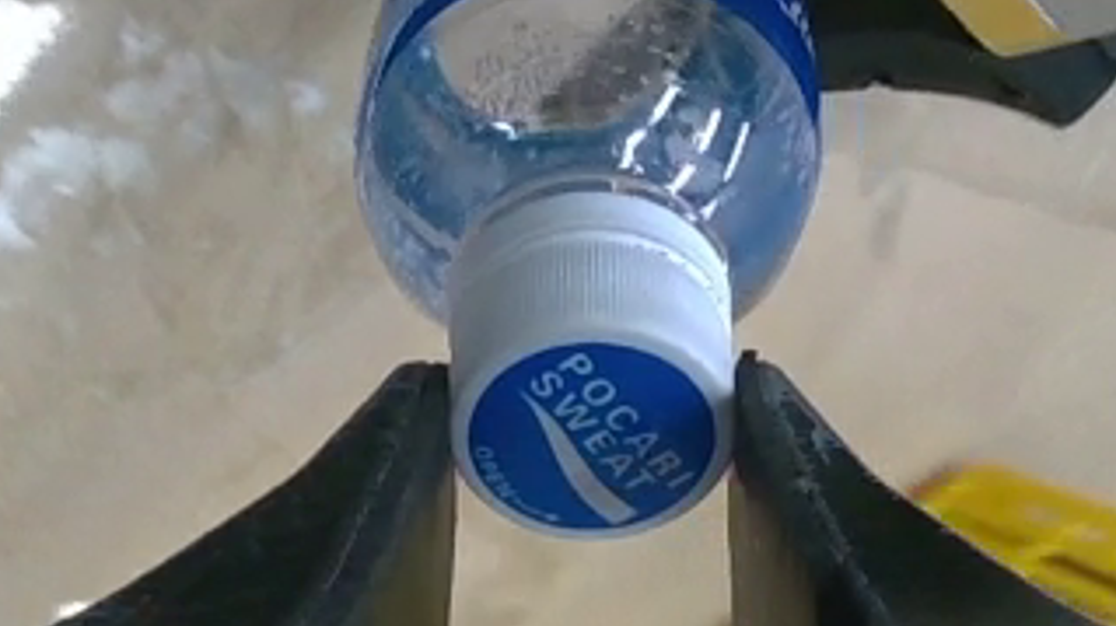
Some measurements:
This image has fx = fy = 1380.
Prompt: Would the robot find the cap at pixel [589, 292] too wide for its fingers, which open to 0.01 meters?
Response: Yes.

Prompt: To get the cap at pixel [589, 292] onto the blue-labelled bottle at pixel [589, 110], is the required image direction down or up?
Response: up

